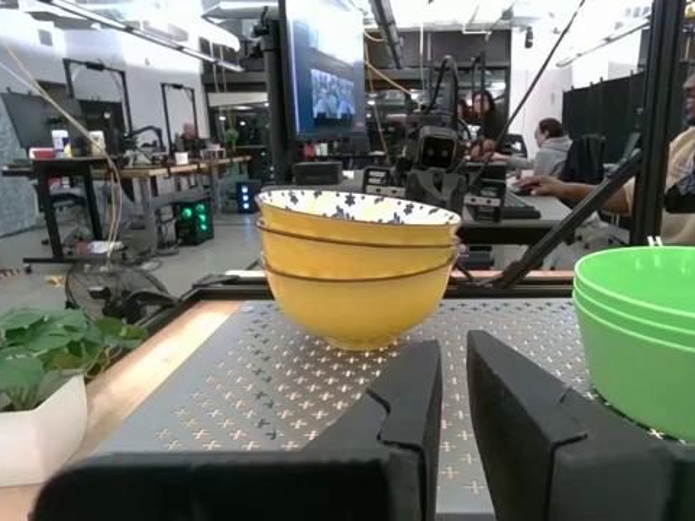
> Should you shift left or right to be lined up with the white pot at [12, 447]?
left
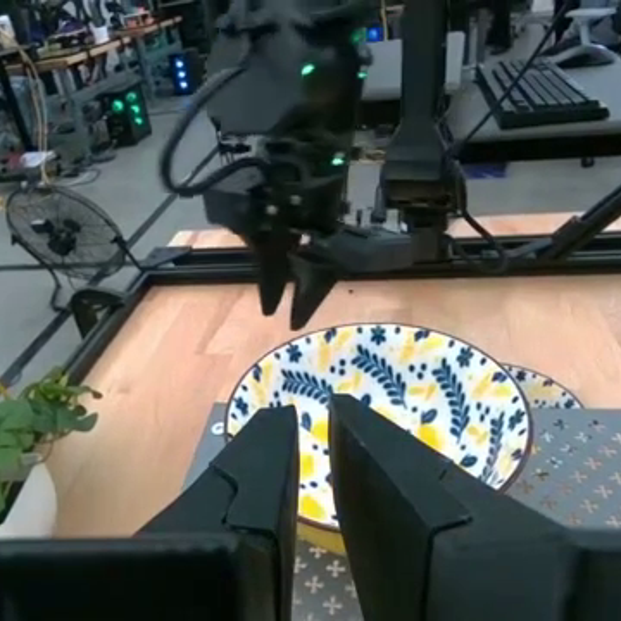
> Should you shift left or right to be lined up with the white pot at [31, 518]?
left
